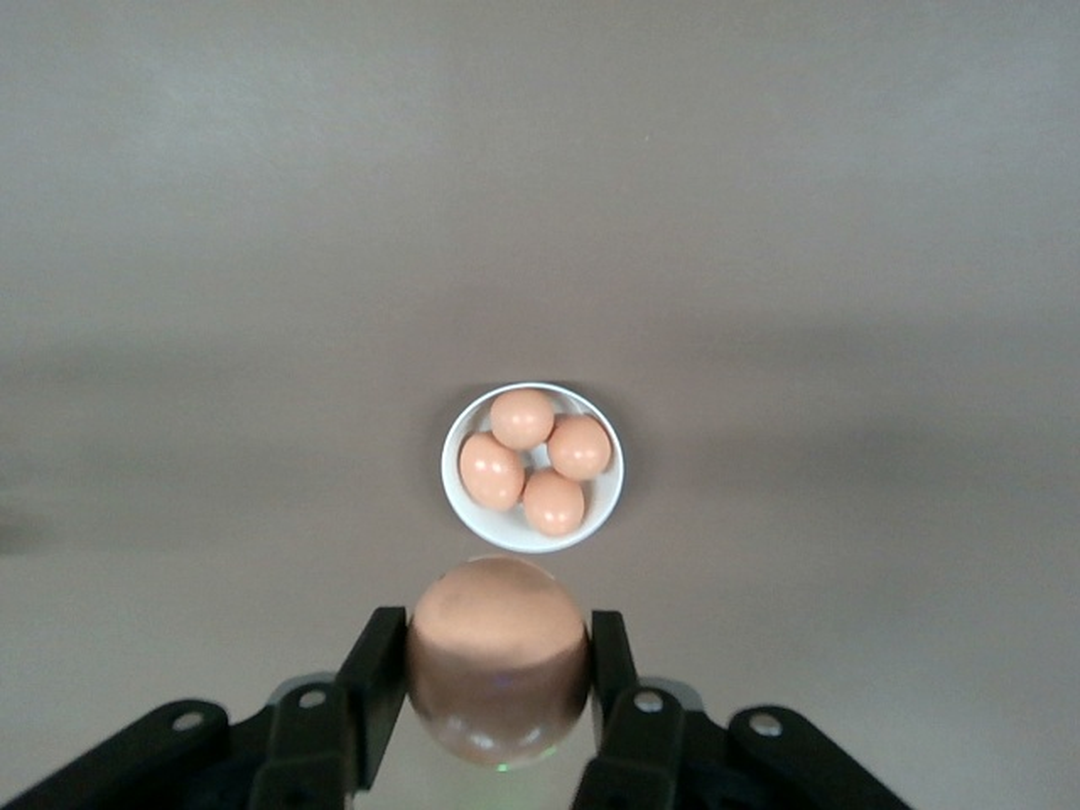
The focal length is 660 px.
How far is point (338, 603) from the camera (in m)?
0.52
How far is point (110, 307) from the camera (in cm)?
45.0
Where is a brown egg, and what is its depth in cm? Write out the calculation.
Pixel: (498, 664)
Edges: (498, 557), (498, 765)
Apparent span = 765 - 557 = 208 px
Real span ≈ 4.8 cm
Depth = focal length * real span / apparent span = 660 * 4.8 / 208 = 15.2 cm
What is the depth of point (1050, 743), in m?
0.55
